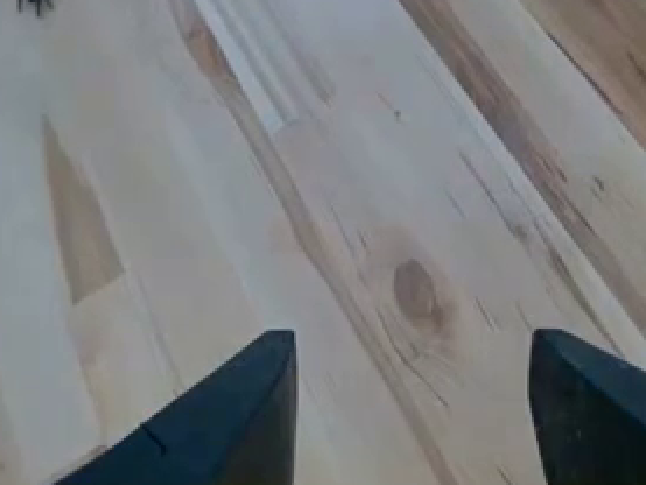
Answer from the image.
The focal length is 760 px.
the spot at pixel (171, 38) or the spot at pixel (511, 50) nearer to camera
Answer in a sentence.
The spot at pixel (511, 50) is closer to the camera.
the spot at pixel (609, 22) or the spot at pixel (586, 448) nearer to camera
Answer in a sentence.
The spot at pixel (586, 448) is closer to the camera.
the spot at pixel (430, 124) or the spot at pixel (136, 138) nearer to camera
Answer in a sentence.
The spot at pixel (430, 124) is closer to the camera.
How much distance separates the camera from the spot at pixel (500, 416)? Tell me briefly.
Estimated at 28.9 centimeters.
